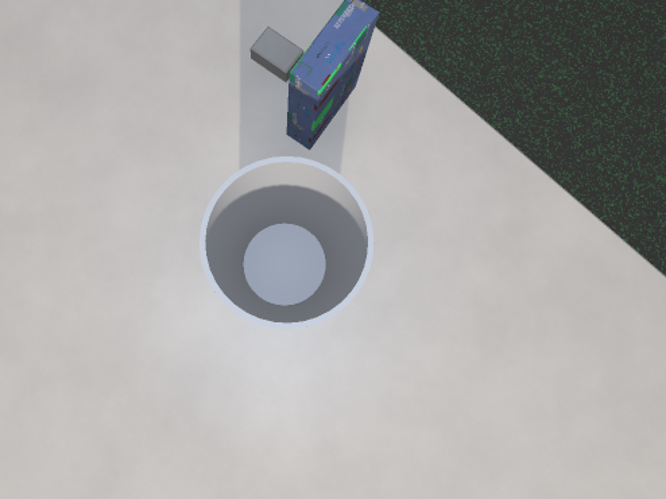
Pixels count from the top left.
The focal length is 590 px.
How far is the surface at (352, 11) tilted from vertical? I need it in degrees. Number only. 90
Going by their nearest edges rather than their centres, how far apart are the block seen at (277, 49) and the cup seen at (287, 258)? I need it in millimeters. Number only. 99
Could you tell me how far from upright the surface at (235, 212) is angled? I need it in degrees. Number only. 7
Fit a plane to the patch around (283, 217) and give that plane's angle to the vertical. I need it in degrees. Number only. 8
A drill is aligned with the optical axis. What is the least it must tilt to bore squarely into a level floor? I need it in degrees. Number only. 9
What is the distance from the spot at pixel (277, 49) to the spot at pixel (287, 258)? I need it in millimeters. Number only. 147
